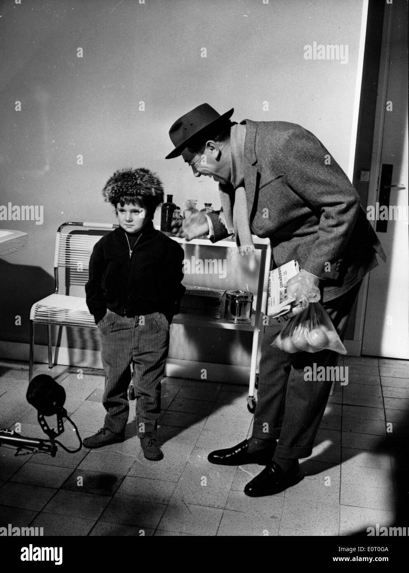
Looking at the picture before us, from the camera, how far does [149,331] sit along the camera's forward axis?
258 cm

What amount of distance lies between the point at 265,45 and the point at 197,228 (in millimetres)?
1167

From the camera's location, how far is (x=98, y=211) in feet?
11.3

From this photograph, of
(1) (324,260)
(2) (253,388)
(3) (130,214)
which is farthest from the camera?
(2) (253,388)

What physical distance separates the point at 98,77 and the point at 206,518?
2.26 m

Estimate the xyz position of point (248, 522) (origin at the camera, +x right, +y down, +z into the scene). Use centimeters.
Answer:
(15, 82, 220)

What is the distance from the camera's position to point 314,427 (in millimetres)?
2352

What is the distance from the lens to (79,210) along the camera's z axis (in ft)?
11.4

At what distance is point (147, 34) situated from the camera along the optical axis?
3.22 metres

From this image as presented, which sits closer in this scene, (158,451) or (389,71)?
(158,451)

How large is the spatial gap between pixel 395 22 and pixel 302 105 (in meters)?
0.88

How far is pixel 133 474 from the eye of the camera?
249cm

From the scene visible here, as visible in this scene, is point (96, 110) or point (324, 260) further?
point (96, 110)

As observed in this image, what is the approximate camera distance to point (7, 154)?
11.4 feet

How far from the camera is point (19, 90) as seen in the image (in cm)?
338

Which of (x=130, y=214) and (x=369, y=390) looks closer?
(x=130, y=214)

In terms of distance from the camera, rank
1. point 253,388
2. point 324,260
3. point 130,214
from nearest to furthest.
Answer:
1. point 324,260
2. point 130,214
3. point 253,388

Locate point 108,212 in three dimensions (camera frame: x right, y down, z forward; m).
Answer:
(-0.52, -0.40, 3.44)

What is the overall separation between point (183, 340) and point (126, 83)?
1404 mm

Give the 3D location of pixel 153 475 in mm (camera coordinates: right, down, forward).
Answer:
(-201, 744, 2488)

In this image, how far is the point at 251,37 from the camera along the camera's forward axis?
3.14m

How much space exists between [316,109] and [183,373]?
1568mm

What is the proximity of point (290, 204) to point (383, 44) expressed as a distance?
194 centimetres
